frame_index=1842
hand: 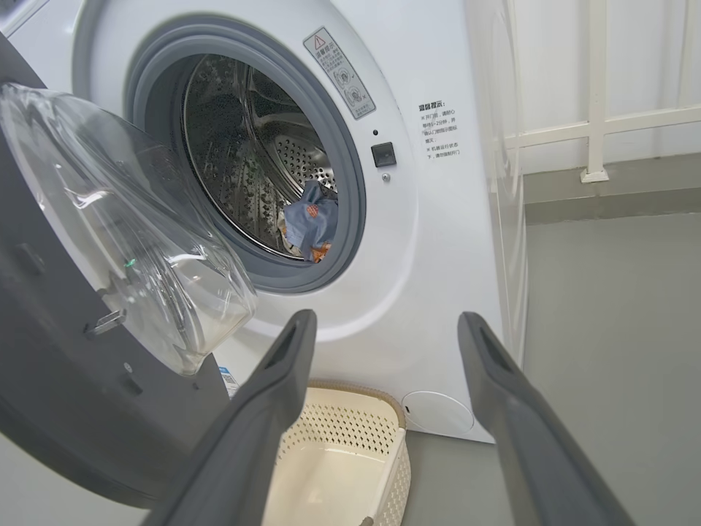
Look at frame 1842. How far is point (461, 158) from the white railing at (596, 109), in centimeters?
Roughly 82 cm
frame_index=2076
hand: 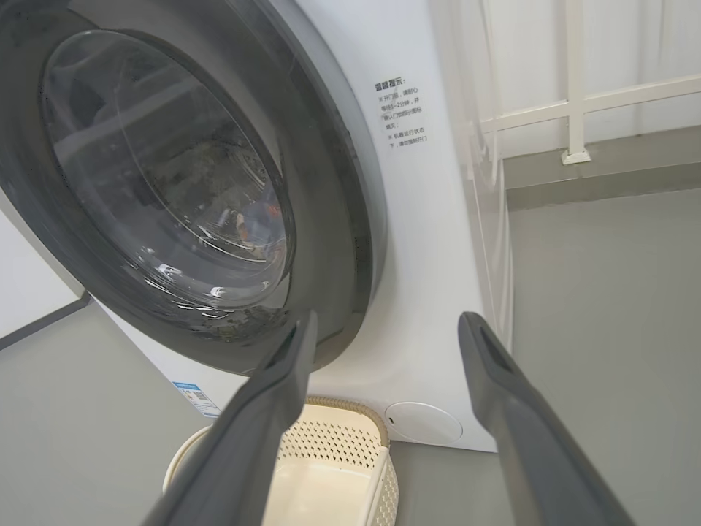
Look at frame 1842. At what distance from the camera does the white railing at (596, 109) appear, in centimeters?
Roughly 85 cm
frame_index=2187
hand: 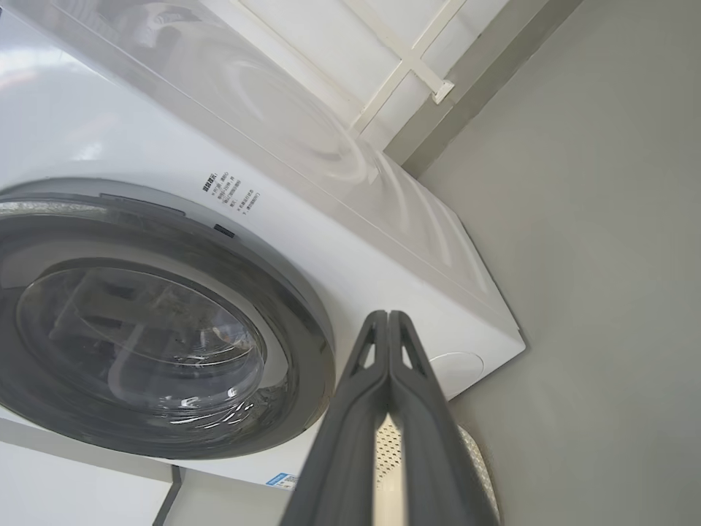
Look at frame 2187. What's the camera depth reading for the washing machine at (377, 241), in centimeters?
Roughly 40 cm
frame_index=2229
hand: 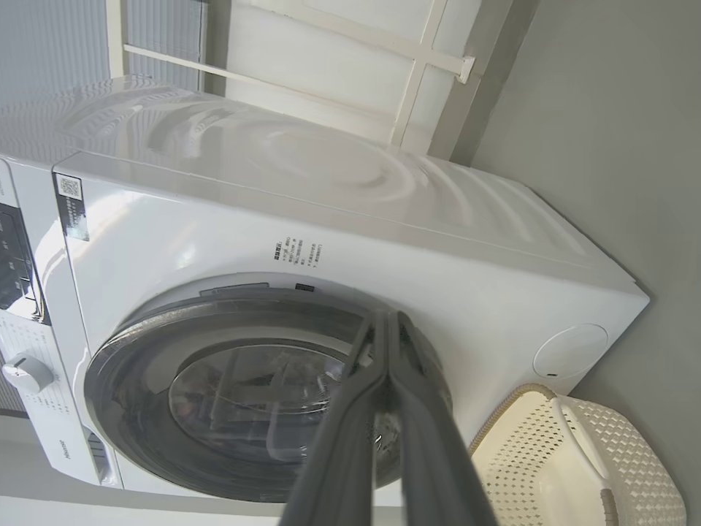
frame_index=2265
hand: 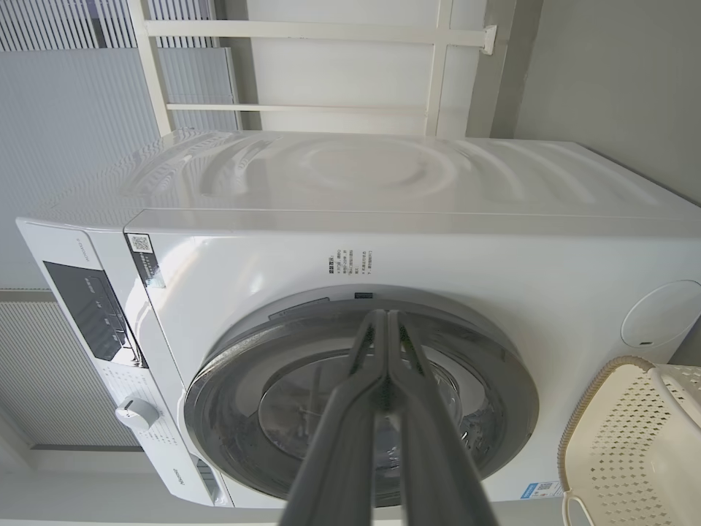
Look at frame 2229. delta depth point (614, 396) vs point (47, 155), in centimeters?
Roughly 13 cm
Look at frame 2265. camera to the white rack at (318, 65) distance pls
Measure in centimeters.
Roughly 101 cm
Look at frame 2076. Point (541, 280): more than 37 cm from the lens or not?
Yes
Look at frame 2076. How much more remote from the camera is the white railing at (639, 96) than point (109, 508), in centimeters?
Roughly 17 cm
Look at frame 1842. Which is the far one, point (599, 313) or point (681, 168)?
Point (681, 168)
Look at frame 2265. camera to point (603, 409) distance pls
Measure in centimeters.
Roughly 48 cm
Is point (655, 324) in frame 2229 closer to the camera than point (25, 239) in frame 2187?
No
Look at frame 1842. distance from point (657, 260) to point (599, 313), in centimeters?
Roughly 23 cm
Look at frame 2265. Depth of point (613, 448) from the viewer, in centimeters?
Roughly 49 cm
